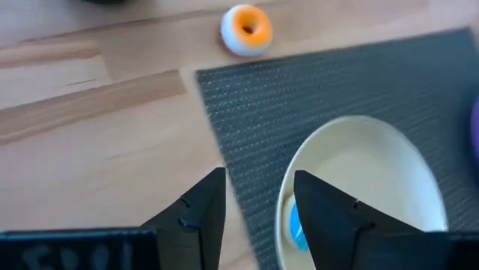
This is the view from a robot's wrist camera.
Check the wrist cam and decide if the hand goes up or down to aim at the white-sprinkled donut @ (247,28).
=> up
Robot, how far forward along the gripper's axis is the white-sprinkled donut @ (247,28) from your fingertips?
=> 15.2 cm
how much left or right till im lined up with the white-sprinkled donut @ (247,28)
=> 0.5 cm left
